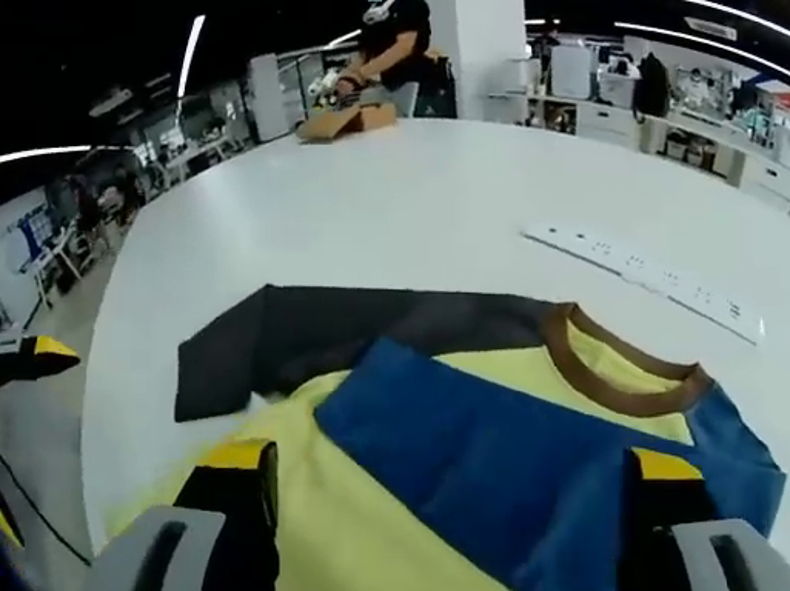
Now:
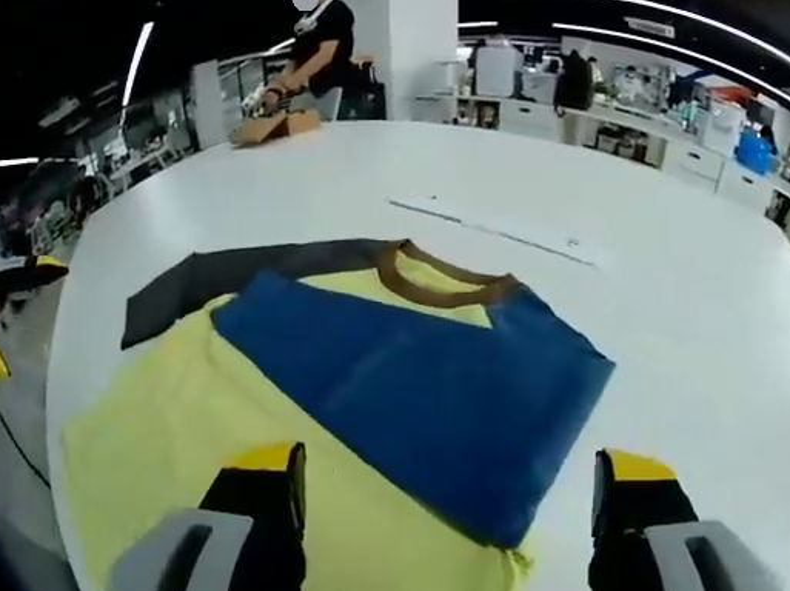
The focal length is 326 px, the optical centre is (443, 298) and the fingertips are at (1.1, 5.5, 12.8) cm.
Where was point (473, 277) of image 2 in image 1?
[662, 368]
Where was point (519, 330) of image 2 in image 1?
[716, 444]
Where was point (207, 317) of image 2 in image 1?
[307, 412]
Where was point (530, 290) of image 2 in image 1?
[720, 387]
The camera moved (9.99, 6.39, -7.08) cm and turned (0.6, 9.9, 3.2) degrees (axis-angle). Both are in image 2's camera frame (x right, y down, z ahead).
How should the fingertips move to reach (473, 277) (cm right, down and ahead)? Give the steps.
In image 1: (662, 368)
Lens distortion: too large to triangulate
Depth by eye ~ 29.4 cm
Right of the camera = (x - centre x) * depth / focal length = (473 - 443) * 29.4 / 326 = 2.7 cm
Down from the camera = (y - centre y) * depth / focal length = (277 - 298) * 29.4 / 326 = -1.9 cm
Offset = (right, down, depth) - fingertips = (2.7, -1.9, 29.4) - (1.1, 5.5, 12.8) = (1.6, -7.4, 16.6) cm
Between the fingers? no
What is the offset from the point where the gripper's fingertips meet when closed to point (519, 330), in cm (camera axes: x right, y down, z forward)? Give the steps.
In image 1: (716, 444)
Lens distortion: too large to triangulate
Depth by eye ~ 23.9 cm
Right of the camera = (x - centre x) * depth / focal length = (519 - 443) * 23.9 / 326 = 5.6 cm
Down from the camera = (y - centre y) * depth / focal length = (330 - 298) * 23.9 / 326 = 2.3 cm
Offset = (right, down, depth) - fingertips = (5.6, 2.3, 23.9) - (1.1, 5.5, 12.8) = (4.5, -3.2, 11.1) cm
Between the fingers? no
